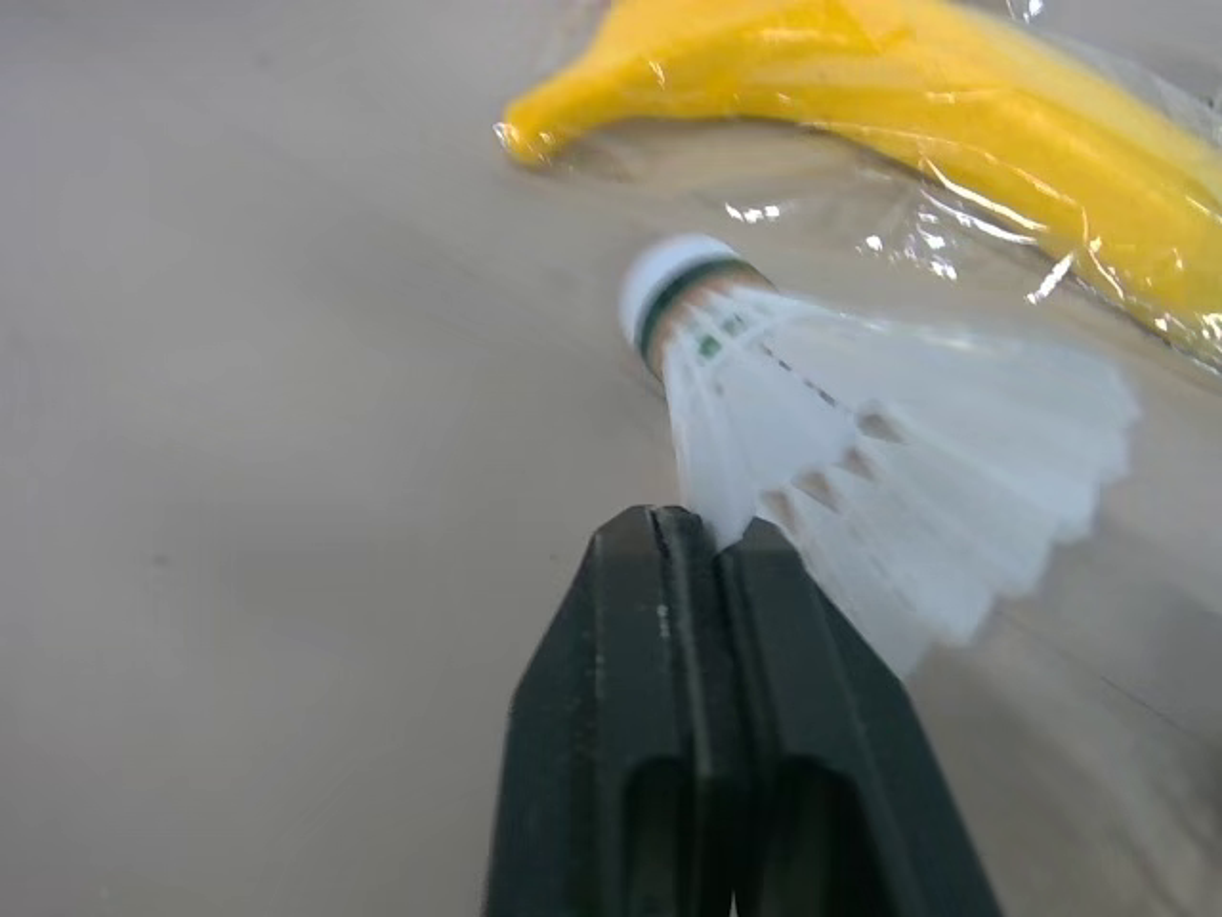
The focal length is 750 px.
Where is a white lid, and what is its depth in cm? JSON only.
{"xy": [663, 262], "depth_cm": 13.9}
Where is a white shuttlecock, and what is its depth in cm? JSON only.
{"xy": [927, 459], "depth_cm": 12.3}
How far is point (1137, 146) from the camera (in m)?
0.158
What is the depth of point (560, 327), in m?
0.145
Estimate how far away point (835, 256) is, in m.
0.174
